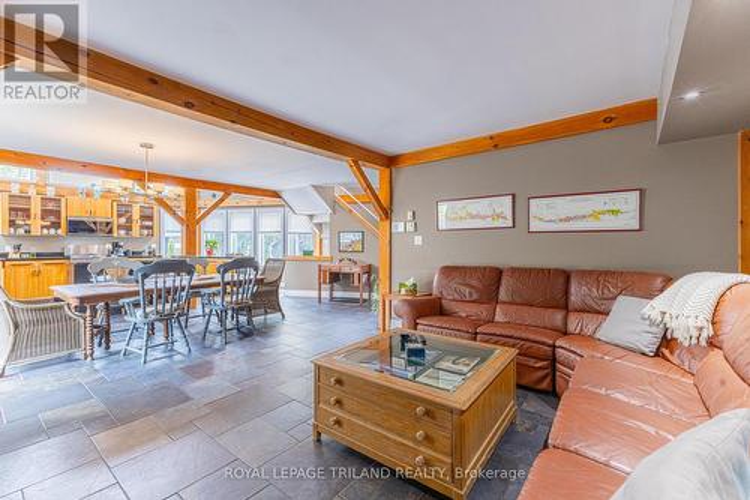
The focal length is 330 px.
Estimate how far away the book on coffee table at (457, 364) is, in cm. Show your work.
Endpoints: (434, 363), (475, 366)
Real size ≈ 24.8 cm
Size in pixels = √((475 - 434)² + (366 - 363)²) = 41 px
Depth = focal length · real size / size in pixels = 330 · 24.8 / 41 = 199.6 cm
